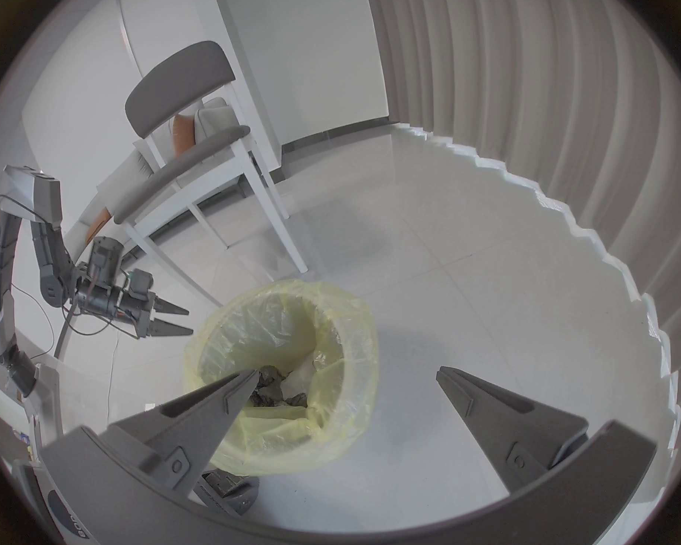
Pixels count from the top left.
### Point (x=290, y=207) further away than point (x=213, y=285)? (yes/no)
yes

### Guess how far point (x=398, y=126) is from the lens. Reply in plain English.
Looking through the camera, point (x=398, y=126) is about 158.8 centimeters away.

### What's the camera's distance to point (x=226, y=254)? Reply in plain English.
The range from the camera to point (x=226, y=254) is 82.7 centimeters.

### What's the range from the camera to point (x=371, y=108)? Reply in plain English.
Point (x=371, y=108) is at a depth of 150.9 centimeters.

